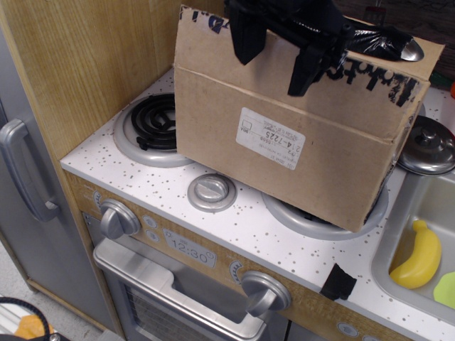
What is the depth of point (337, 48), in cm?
27.6
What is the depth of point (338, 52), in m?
0.278
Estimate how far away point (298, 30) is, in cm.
29.1
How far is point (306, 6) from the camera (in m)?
0.276
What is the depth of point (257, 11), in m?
0.301
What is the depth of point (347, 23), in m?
0.268
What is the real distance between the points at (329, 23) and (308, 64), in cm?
2.9
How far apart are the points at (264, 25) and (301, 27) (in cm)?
2.9
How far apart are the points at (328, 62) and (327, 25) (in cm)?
2.7
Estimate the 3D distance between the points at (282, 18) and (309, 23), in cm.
3.3
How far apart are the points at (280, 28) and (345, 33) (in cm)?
5.0
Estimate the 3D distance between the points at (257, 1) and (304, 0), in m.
0.046
